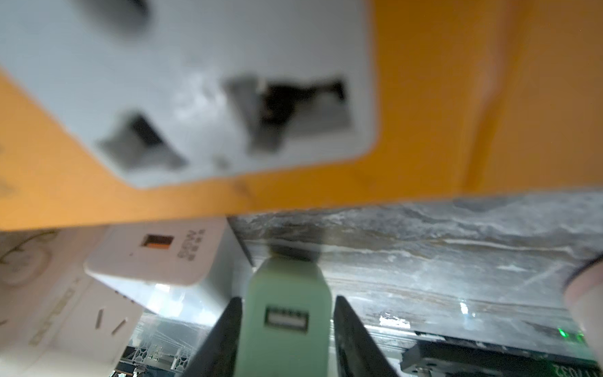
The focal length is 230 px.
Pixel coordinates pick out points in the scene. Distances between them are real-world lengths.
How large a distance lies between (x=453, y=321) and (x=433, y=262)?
72 mm

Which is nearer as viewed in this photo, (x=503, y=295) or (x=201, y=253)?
(x=201, y=253)

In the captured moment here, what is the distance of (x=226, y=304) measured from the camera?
9.1 cm

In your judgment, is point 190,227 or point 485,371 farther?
point 485,371

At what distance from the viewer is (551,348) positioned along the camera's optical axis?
14.3cm

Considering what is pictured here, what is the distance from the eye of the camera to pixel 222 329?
0.075 metres

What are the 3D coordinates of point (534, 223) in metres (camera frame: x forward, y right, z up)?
(0.069, 0.067, -0.009)

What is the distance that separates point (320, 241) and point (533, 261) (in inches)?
2.87

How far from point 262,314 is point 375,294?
2.80 inches

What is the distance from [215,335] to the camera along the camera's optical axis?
0.236 ft

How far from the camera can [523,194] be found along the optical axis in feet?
0.202

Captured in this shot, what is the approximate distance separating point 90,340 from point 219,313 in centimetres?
5.8

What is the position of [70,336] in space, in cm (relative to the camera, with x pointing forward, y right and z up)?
(8.7, -9.0, -5.4)

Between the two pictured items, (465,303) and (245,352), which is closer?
(245,352)

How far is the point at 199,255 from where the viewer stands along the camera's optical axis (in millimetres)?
78

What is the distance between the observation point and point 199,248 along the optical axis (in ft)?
0.260

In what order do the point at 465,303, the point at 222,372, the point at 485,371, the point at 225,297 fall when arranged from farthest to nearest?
the point at 485,371, the point at 465,303, the point at 225,297, the point at 222,372

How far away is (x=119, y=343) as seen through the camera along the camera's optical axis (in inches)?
4.29

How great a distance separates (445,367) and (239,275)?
205mm

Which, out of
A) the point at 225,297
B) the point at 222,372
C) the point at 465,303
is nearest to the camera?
the point at 222,372

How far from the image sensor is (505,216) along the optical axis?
0.226 ft

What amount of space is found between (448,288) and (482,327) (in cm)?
5.5

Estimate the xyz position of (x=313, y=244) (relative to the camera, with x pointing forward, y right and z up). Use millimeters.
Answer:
(95, 5, -21)
